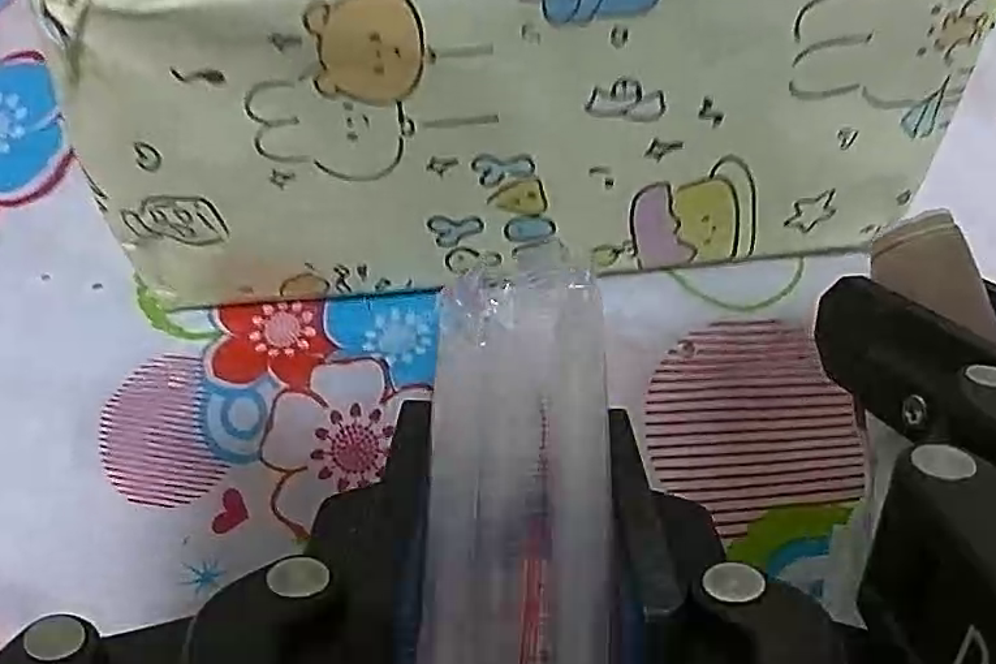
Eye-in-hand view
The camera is 0.157 m above the tabletop.
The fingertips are 0.037 m off the tabletop.
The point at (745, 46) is 0.075 m above the tabletop.
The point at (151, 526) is 0.000 m above the tabletop.
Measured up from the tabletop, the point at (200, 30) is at 0.086 m.
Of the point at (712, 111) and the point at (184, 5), the point at (184, 5) is higher.
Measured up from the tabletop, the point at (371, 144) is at 0.055 m.
